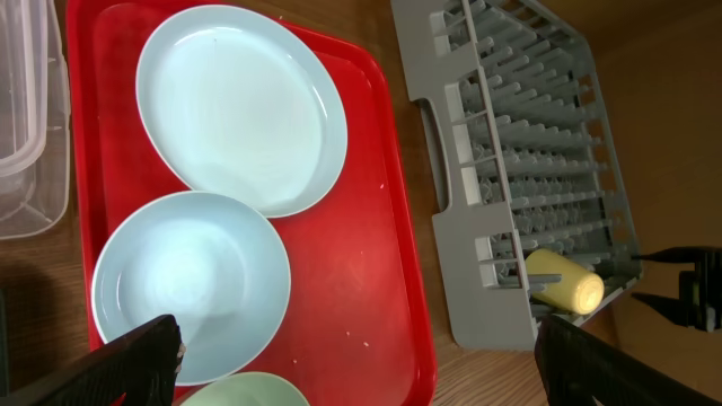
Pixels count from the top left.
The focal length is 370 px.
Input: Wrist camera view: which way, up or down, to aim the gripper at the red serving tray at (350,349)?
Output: Down
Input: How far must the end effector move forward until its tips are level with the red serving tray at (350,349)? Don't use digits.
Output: Eighteen centimetres
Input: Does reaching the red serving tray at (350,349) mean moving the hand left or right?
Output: Left
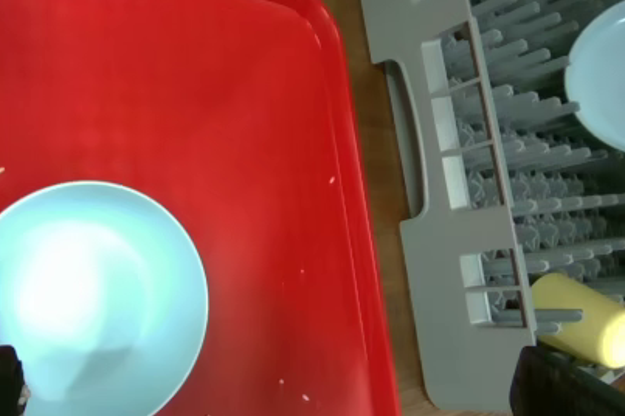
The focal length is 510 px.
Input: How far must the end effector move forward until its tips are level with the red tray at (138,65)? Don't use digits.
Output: Twenty-six centimetres
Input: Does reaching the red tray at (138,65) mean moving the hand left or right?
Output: Left
